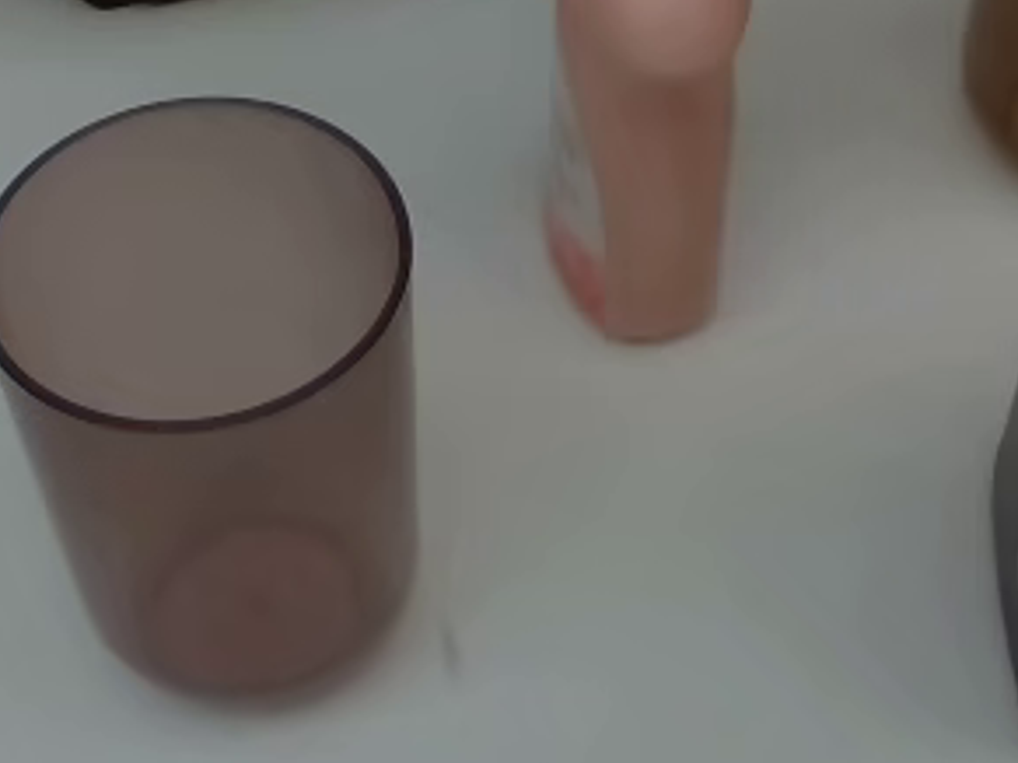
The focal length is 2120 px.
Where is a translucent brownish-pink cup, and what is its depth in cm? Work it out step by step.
Position in the image: (194, 267)
Edges: (189, 103), (198, 691)
Size in the image = √((198 - 189)² + (691 - 103)²) = 588 px
Real size ≈ 11.1 cm
Depth = focal length × real size / size in the image = 2120 × 11.1 / 588 = 40.0 cm
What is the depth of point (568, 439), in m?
0.444
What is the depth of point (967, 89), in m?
0.480
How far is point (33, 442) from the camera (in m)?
0.345
